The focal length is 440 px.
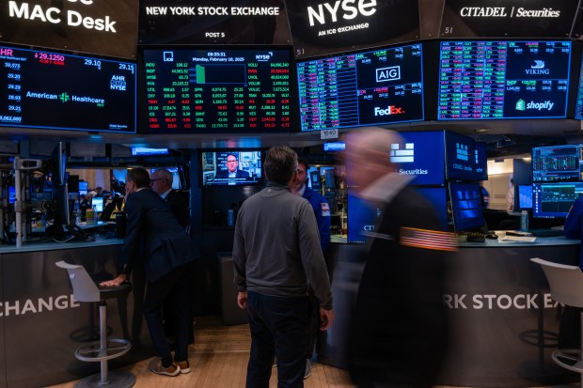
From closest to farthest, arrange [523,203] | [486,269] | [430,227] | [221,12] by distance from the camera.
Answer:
[430,227]
[486,269]
[221,12]
[523,203]

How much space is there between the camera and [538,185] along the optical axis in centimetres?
433

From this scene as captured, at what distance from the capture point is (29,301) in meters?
3.34

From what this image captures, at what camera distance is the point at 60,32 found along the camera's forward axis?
3.67m

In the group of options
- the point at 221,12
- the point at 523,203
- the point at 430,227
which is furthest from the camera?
the point at 523,203

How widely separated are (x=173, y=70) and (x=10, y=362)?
8.83ft

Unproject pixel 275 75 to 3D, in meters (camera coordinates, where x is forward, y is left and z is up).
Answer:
(4.04, 0.14, 1.09)

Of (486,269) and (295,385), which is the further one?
(486,269)

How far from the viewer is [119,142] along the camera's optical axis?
4.38 metres

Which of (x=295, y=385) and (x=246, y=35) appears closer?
(x=295, y=385)

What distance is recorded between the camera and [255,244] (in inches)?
90.4

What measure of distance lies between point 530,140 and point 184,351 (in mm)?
4154

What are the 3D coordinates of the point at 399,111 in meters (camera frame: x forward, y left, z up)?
(3.64, -0.89, 0.69)

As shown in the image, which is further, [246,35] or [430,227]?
[246,35]

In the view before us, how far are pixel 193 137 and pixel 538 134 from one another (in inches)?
135

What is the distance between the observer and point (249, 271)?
2322mm

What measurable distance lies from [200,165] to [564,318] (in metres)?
3.92

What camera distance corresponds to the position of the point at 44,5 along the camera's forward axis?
361cm

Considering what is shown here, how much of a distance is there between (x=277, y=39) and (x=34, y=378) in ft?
11.3

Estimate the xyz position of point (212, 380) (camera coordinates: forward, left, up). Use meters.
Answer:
(3.48, 0.63, -1.48)

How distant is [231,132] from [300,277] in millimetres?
2141

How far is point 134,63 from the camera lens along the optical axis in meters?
3.97

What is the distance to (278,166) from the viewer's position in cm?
228
